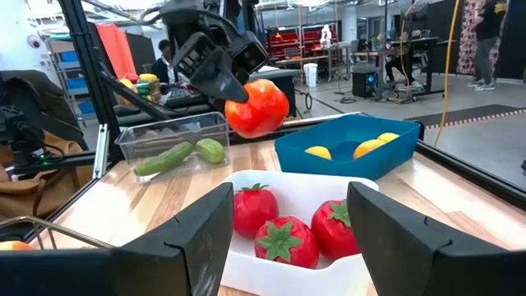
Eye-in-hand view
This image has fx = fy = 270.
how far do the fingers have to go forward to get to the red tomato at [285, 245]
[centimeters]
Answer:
approximately 12.0 centimeters
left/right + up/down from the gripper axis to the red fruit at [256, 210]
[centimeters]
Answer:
left by 2.0 centimeters and down by 13.0 centimeters
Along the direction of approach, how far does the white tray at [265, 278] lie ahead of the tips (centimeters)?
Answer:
approximately 9.9 centimeters
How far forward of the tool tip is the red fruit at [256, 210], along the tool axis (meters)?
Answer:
approximately 0.184 meters
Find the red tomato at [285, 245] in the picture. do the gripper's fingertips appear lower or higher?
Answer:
higher
